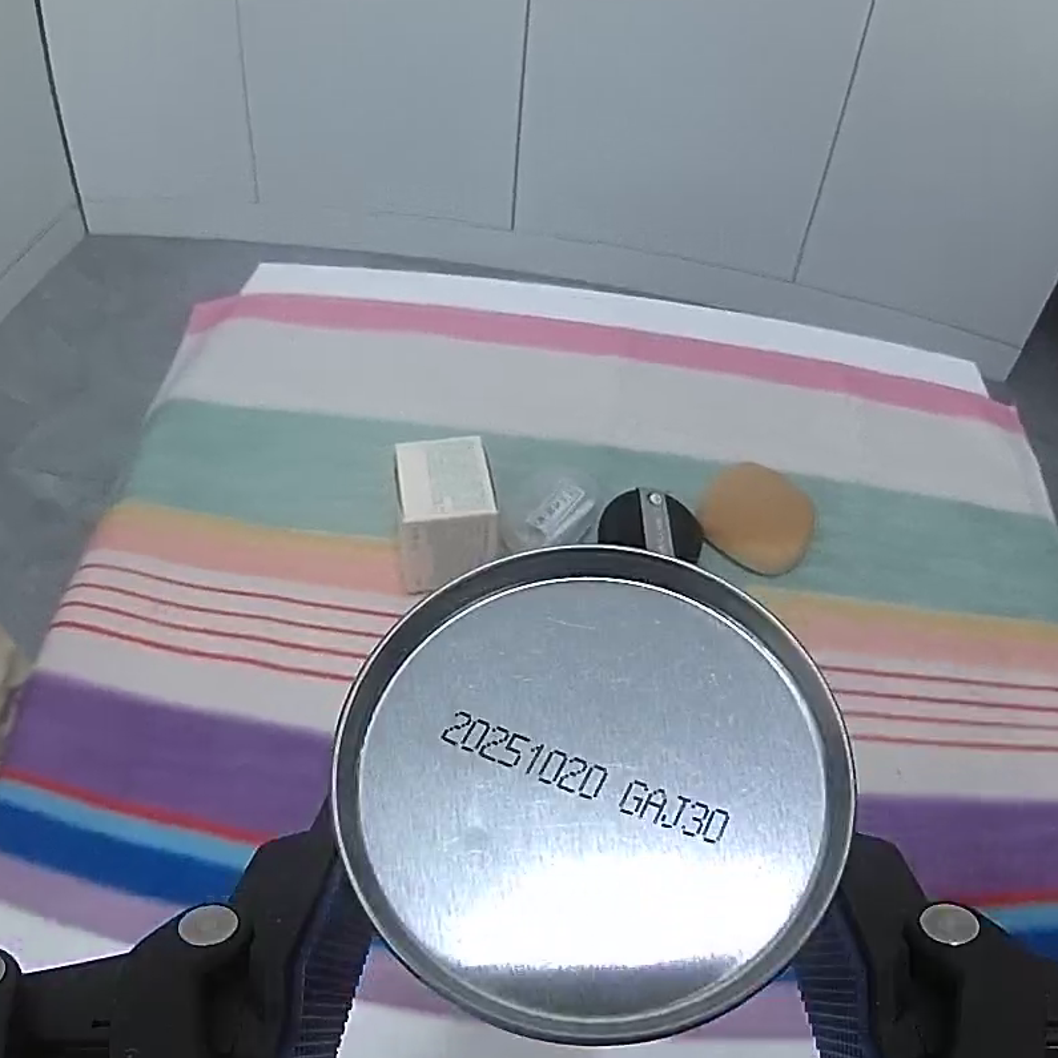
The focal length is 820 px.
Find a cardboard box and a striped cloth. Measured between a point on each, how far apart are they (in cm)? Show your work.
Cardboard box: at (446, 493), depth: about 36.1 cm
Striped cloth: at (217, 618), depth: about 36.7 cm
Offset across the image: about 12.8 cm
Depth offset = 36.7 - 36.1 = 0.6 cm
Total distance = sqrt(offset across the image^2 + depth offset^2) = sqrt(12.8^2 + 0.6^2) = 12.8 cm
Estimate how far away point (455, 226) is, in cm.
128.5
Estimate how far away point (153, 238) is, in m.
1.35
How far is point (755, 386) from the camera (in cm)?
50.8
